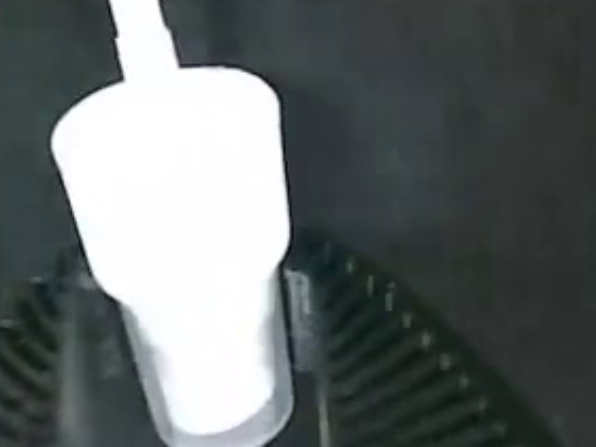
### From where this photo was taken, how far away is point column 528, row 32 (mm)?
115 mm.

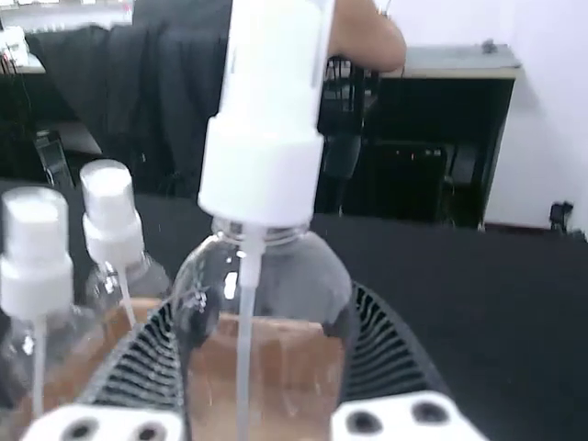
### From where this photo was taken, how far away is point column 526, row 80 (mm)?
1504 mm.

